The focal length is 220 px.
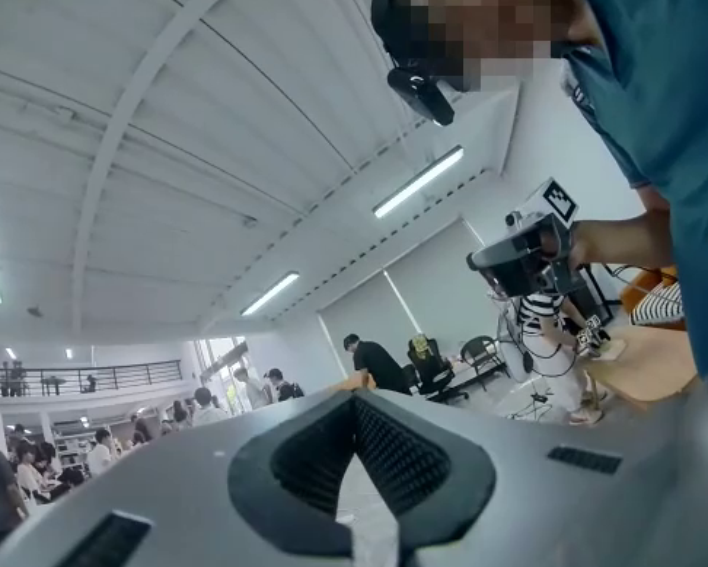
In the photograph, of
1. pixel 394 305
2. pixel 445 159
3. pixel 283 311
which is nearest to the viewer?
pixel 445 159

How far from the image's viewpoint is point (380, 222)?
317.6cm

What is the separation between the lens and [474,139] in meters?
2.201

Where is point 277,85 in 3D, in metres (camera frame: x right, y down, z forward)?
(-0.457, -1.213, 1.003)

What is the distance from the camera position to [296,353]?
4602 millimetres

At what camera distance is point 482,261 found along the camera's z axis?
27.9cm

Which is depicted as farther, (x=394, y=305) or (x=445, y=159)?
(x=394, y=305)

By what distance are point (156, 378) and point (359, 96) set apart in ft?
22.599

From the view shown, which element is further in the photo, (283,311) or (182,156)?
(283,311)

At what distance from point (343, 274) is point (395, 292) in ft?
3.452

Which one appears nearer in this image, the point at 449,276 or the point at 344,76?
the point at 344,76

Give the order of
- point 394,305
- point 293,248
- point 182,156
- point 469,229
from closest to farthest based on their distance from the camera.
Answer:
point 182,156, point 293,248, point 469,229, point 394,305

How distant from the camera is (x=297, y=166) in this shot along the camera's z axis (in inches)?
65.94

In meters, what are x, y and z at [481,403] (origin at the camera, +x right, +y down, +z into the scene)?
(1.613, 1.511, 2.366)

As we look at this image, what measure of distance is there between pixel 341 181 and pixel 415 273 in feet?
7.288

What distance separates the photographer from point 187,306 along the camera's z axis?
2.672 meters

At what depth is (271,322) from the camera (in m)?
4.793

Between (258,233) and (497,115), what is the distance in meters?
3.065

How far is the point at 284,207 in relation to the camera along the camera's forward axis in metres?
2.042

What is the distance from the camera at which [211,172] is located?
4.293ft

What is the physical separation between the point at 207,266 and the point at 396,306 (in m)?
3.029

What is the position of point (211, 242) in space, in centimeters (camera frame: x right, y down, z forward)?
(-142.4, -40.7, 192.7)

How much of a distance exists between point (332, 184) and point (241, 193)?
0.893 metres
